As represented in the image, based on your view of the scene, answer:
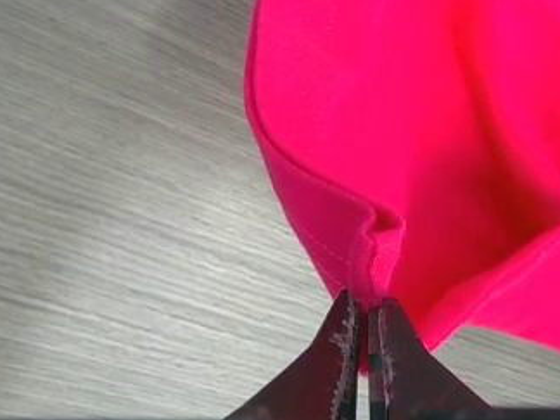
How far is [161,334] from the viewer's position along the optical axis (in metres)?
0.288

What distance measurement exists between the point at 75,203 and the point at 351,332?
17.8cm

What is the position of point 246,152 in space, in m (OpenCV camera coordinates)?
(-0.013, -0.023, 0.276)

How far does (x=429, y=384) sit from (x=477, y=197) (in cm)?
22.0

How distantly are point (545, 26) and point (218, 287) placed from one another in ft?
0.578

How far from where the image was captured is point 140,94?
0.262m

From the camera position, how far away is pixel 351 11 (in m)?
0.257

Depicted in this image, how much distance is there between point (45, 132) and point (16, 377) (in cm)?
9.7

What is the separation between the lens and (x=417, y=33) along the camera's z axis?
0.272 metres

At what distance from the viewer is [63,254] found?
0.888 feet

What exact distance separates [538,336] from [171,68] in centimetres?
20.7

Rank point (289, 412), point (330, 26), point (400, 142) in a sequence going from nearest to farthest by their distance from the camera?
1. point (289, 412)
2. point (330, 26)
3. point (400, 142)

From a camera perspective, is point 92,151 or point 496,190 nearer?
point 92,151

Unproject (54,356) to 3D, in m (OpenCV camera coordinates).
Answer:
(-0.087, 0.058, 0.280)

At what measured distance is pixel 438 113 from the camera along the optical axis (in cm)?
28.3

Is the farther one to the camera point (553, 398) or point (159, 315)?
point (553, 398)

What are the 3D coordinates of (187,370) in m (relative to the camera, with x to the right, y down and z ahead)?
(-0.038, 0.068, 0.294)

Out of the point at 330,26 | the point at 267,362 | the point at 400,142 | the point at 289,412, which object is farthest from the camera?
the point at 267,362

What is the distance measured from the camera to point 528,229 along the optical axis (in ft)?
0.985

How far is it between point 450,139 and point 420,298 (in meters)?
0.071

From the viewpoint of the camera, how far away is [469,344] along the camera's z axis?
0.325 meters

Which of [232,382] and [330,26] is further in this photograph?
[232,382]

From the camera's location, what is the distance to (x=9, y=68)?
25.0 centimetres
